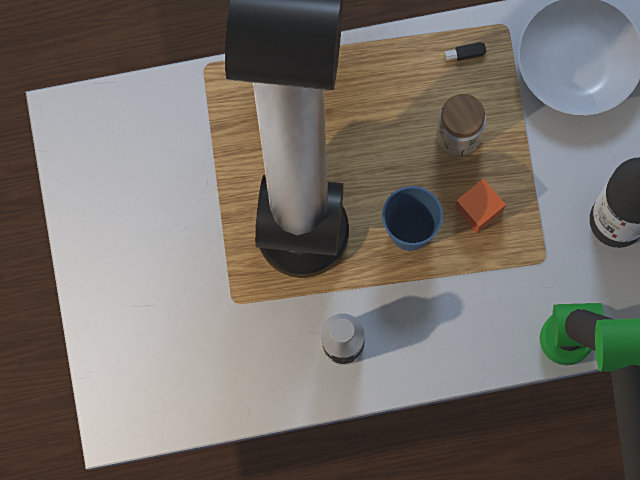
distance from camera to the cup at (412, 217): 2.17 m
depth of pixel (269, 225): 2.03 m
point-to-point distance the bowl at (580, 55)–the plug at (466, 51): 0.16 m
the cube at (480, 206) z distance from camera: 2.13 m
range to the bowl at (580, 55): 2.21 m
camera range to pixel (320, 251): 2.05 m
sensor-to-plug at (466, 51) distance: 2.21 m
